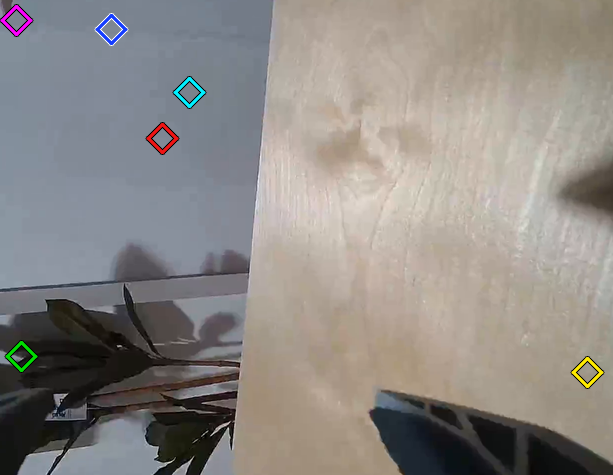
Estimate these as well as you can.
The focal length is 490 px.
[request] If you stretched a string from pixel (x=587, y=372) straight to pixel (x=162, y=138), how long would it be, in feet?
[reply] 4.8 ft.
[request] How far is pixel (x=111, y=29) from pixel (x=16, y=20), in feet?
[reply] 0.9 ft.
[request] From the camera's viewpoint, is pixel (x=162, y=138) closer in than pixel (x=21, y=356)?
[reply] No.
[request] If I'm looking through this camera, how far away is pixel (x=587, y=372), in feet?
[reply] 0.7 ft.
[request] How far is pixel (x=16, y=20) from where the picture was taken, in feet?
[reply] 3.9 ft.
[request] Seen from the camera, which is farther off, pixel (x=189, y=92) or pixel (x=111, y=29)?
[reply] Pixel (x=189, y=92).
